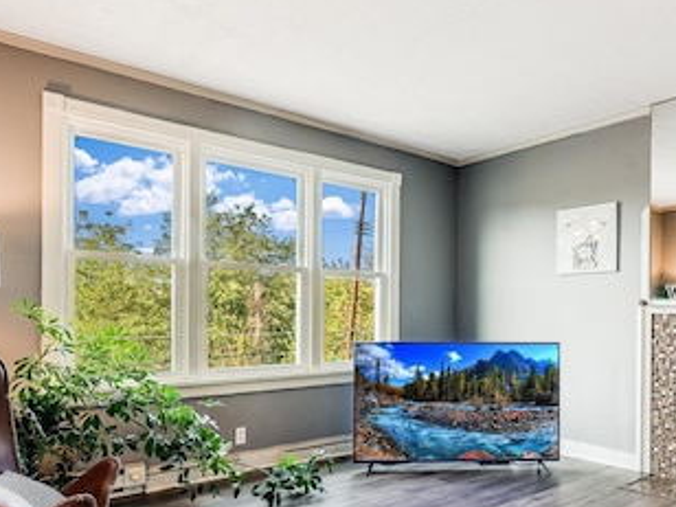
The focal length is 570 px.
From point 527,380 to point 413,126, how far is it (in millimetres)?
2102

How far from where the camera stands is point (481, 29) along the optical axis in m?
2.95

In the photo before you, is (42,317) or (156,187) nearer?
(42,317)

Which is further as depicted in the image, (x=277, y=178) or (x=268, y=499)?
(x=277, y=178)

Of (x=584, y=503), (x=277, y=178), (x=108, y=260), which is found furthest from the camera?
(x=277, y=178)

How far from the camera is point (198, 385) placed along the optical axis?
3821mm

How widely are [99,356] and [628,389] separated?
3.40 meters

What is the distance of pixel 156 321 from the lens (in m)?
3.82

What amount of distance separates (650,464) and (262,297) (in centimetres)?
299

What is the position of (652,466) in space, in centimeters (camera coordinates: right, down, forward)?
(219, 147, 352)

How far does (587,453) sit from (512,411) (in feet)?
2.89

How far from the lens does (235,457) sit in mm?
3849

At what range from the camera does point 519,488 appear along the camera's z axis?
11.1ft

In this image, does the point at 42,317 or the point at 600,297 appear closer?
the point at 42,317

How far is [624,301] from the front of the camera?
3.86m

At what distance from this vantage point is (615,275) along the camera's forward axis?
3928 mm

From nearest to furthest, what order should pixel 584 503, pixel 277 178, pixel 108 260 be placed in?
pixel 584 503
pixel 108 260
pixel 277 178

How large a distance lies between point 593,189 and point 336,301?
2159 mm

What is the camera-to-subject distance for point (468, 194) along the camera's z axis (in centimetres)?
522

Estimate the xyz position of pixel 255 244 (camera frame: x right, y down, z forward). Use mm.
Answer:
(-541, -37, 4232)

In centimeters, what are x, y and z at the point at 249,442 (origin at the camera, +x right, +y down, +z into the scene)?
(-58, 131, 395)

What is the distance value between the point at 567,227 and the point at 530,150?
779 millimetres

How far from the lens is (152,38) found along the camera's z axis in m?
3.38
